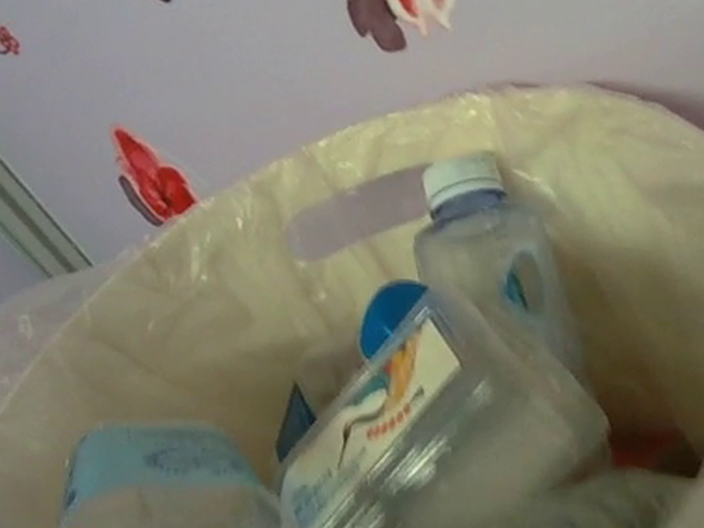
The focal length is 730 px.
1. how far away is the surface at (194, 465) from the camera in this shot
20.8 cm
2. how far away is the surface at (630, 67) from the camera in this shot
26.7 cm
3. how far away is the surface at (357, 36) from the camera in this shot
33.5 cm
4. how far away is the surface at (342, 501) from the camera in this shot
20.9 cm
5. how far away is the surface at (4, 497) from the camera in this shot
24.9 cm
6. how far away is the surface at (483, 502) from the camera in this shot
19.9 cm
